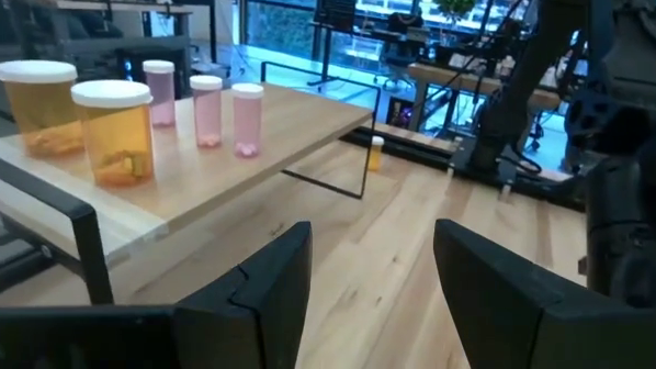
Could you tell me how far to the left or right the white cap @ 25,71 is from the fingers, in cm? 22.8 centimeters to the left
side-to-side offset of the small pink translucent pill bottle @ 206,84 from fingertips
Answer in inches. 4.9 inches to the left
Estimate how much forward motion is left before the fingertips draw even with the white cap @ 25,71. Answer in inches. 6.1 inches
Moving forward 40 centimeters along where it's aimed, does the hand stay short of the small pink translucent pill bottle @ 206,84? no
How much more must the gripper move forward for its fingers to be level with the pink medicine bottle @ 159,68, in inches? 9.7 inches
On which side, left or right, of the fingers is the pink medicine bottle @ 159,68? left
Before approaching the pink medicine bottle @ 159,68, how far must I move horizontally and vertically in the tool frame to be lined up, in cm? 18.0 centimeters to the left, 3.6 centimeters up
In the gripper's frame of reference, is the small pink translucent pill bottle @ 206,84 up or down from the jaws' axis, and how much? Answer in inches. 1.0 inches up
